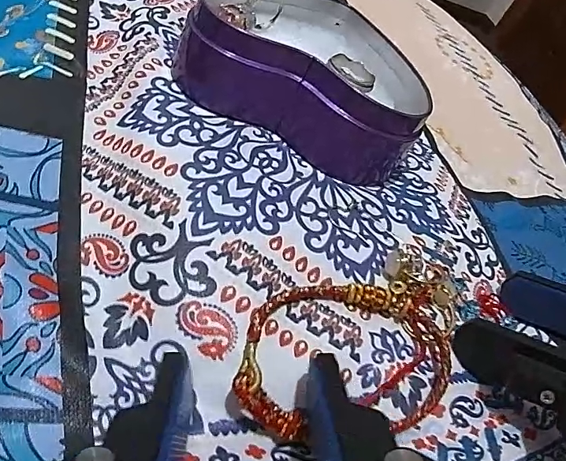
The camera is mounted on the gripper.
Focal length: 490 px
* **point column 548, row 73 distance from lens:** 69.0 inches
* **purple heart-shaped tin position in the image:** column 307, row 87
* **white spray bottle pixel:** no white spray bottle in this image
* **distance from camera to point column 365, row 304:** 5.9 inches
